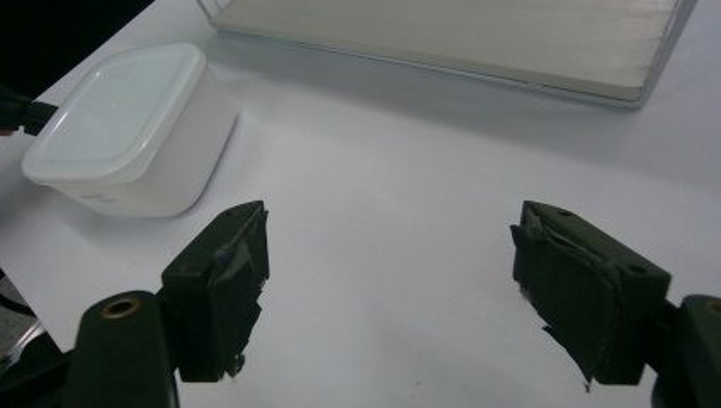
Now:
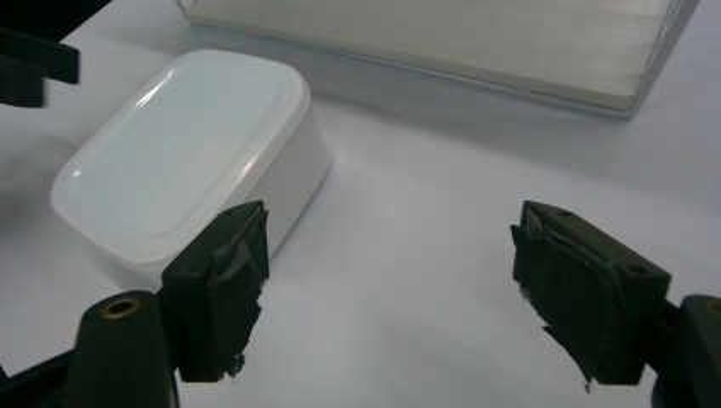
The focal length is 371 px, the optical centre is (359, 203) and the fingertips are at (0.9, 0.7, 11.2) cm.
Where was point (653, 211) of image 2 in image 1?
[661, 196]
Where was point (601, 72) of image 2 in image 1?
[610, 65]
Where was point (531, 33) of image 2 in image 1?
[541, 30]
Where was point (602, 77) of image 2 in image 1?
[612, 70]
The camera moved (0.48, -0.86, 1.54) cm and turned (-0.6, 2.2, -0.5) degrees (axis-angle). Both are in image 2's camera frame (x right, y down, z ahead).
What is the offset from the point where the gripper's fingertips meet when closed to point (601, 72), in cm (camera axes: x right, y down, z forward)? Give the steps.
Same point in image 1: (610, 65)
Lens distortion: small, but the shift is too small to rely on once the turn is undone
Depth ≈ 20.6 cm
Right of the camera = (x − centre x) × depth ÷ focal length = (601 − 359) × 20.6 ÷ 371 = 13.4 cm
Down from the camera = (y − centre y) × depth ÷ focal length = (72 − 203) × 20.6 ÷ 371 = -7.3 cm
From the fingertips = (right, down, depth) − fingertips = (13.4, -7.3, 20.6) − (0.9, 0.7, 11.2) = (12.5, -8.0, 9.4) cm
Is that point where the fingertips would close? no
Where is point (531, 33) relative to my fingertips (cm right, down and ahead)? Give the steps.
Same point in image 1: (541, 30)
Lens distortion: small
With the camera's turn undone = (541, 30) rotated by (0.6, -2.2, 0.5) degrees = (526, 30)
Shift in x = 526 − 531 = -5 px, too small to triangulate
Depth ≈ 23.4 cm
Right of the camera ≈ 10.9 cm
Down from the camera ≈ -10.9 cm
From the fingertips = (right, down, depth) − fingertips = (10.9, -10.9, 23.4) − (0.9, 0.7, 11.2) = (10.0, -11.6, 12.2) cm
Is that point where the fingertips would close? no
